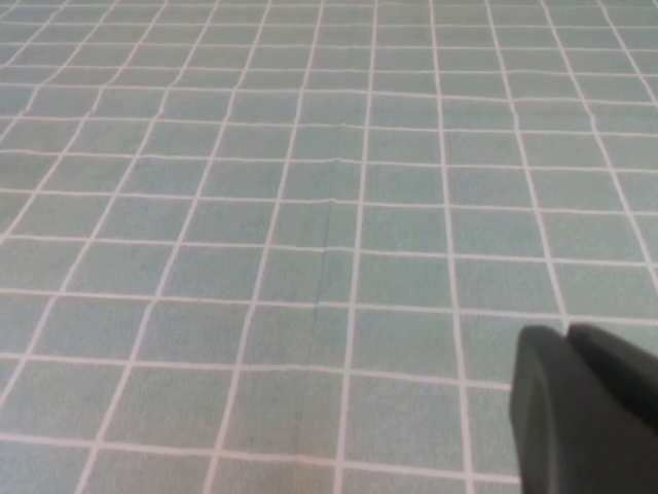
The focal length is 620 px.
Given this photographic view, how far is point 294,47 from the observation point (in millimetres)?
545

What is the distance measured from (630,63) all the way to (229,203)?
361 mm

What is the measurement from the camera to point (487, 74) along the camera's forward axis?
507 mm

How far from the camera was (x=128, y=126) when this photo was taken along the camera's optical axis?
18.05 inches

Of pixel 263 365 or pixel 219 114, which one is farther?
pixel 219 114

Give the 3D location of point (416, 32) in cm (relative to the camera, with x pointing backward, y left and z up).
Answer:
(-56.8, -8.1, 20.6)

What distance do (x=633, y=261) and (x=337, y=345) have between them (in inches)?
6.76

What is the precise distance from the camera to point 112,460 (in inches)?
10.18

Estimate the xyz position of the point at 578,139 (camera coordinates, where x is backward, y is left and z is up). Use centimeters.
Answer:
(-43.4, -17.4, 8.4)

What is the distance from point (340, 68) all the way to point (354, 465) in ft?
1.17

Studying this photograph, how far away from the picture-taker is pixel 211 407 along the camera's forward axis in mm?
276

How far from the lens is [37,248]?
1.168 ft

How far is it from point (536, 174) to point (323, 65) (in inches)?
8.24

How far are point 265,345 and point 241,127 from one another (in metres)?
0.21

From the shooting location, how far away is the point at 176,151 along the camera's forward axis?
17.01 inches

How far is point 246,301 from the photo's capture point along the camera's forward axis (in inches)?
12.68

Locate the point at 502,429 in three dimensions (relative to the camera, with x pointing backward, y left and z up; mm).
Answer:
(-267, -74, -72)

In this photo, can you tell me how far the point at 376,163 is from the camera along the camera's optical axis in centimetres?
41.7

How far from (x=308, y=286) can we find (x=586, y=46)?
372 mm

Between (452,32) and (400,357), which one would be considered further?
(452,32)
